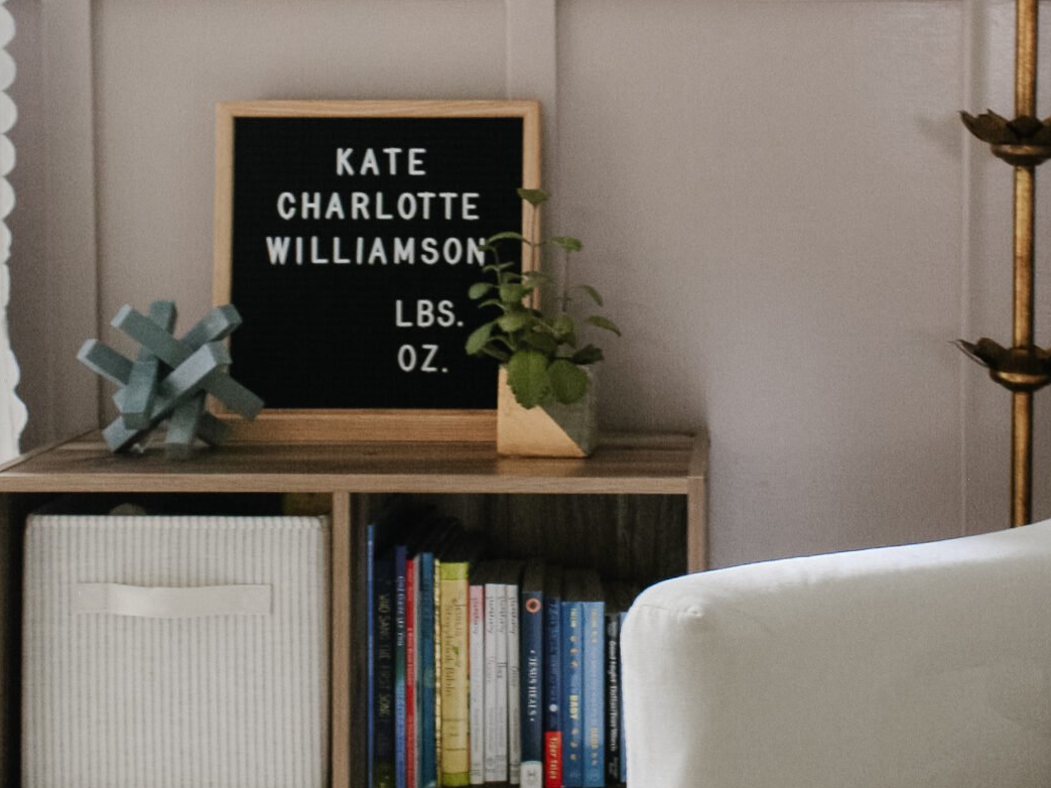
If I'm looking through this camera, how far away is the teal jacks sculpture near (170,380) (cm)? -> 184.6 cm
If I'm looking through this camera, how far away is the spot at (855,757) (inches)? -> 55.5 in
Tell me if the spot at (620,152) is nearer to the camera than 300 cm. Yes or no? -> yes
